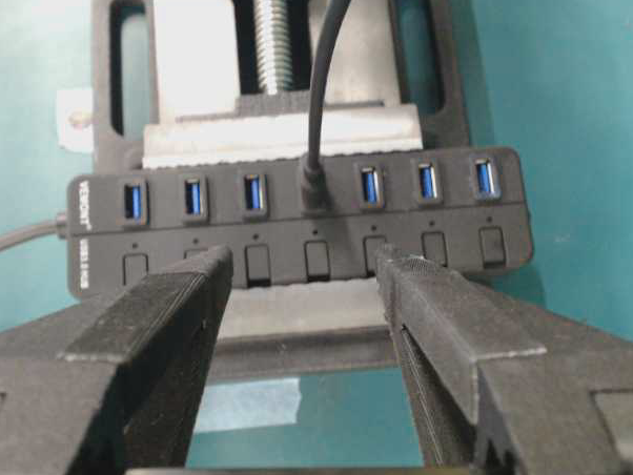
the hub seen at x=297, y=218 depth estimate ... 24 cm
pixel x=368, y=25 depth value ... 29 cm
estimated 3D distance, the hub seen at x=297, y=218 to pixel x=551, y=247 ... 12 cm
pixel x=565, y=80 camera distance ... 32 cm
